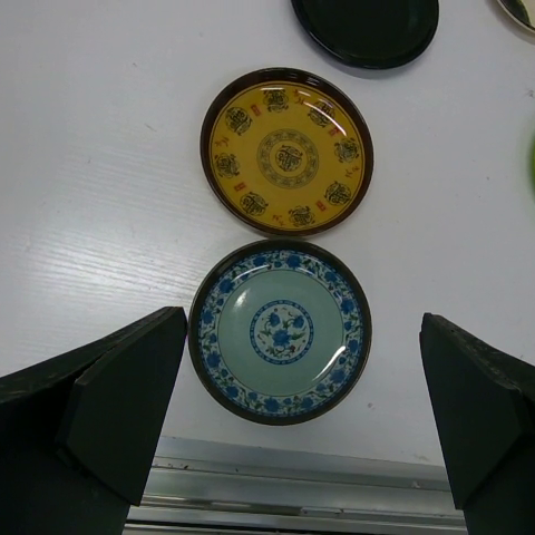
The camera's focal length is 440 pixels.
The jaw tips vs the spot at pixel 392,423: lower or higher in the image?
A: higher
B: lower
A
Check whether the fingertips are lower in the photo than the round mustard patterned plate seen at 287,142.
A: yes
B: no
A
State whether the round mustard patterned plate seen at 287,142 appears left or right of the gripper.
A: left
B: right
A
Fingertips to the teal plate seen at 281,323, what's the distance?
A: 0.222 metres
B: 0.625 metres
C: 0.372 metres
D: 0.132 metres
A
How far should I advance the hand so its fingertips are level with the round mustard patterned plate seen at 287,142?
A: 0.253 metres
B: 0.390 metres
A
